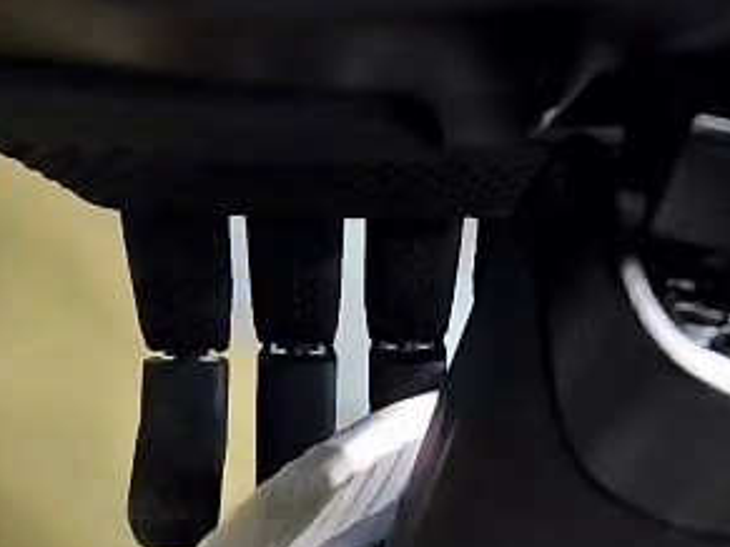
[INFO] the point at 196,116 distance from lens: 2.4 inches
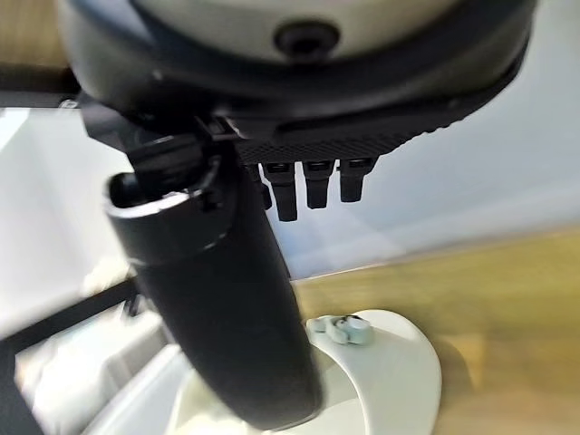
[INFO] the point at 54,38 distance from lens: 6.9 inches
